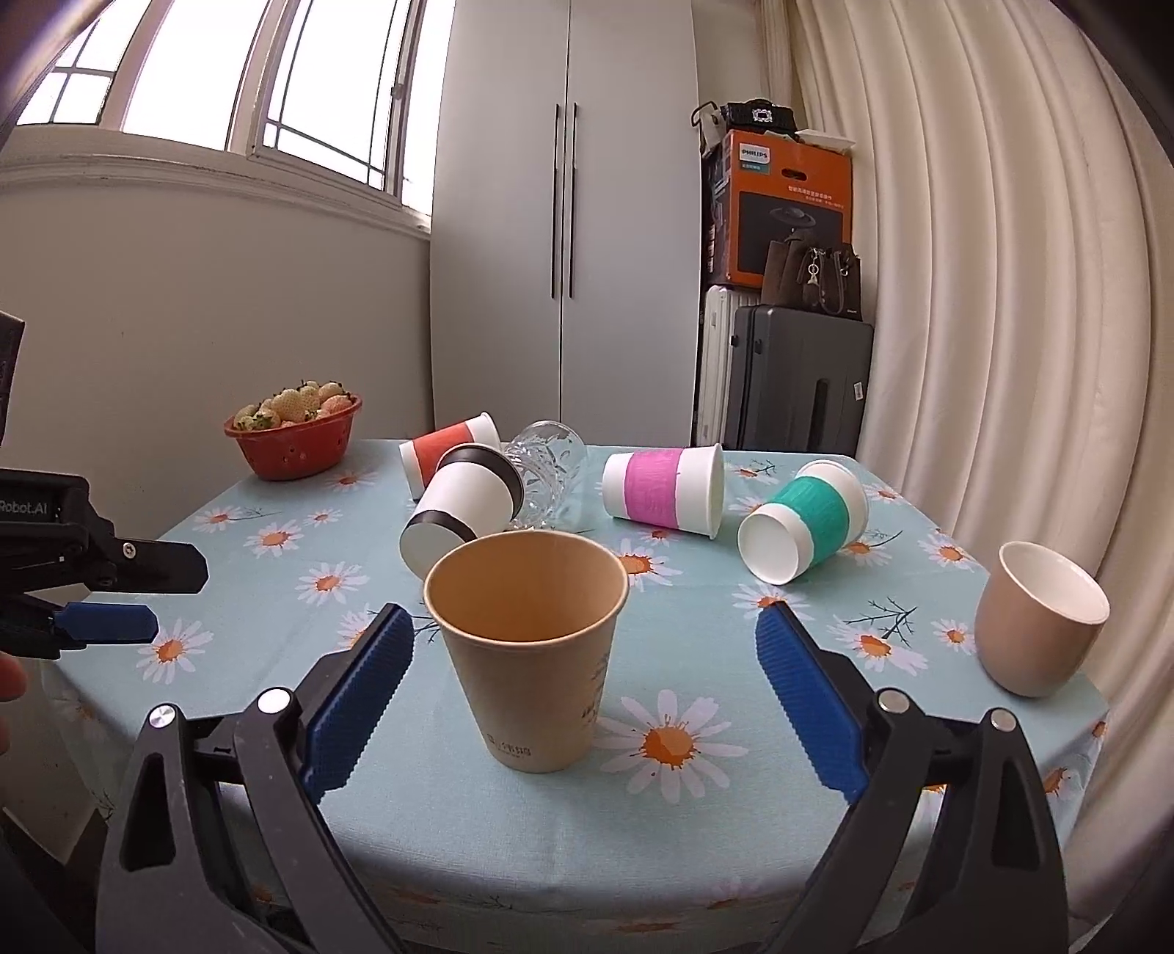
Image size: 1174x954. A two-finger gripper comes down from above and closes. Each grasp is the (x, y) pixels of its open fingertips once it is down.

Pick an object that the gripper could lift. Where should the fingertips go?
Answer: [[414, 644], [644, 632]]

